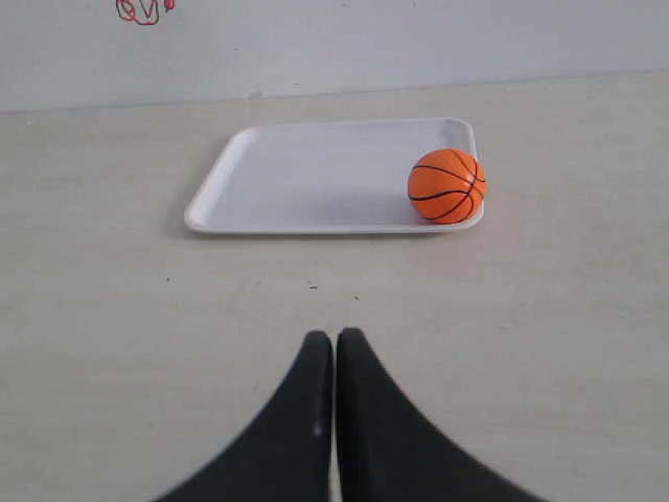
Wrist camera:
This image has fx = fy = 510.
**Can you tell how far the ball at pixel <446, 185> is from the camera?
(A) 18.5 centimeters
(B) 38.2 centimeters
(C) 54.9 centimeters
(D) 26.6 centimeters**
B

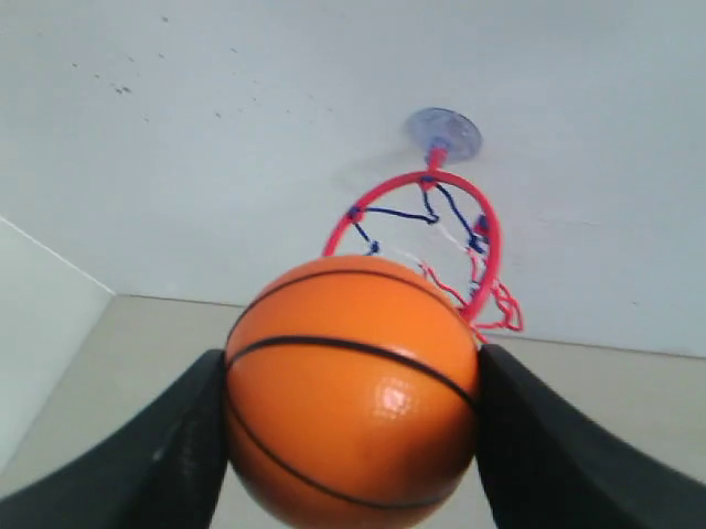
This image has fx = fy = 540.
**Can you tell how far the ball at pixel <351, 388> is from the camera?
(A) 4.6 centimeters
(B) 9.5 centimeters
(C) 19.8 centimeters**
B

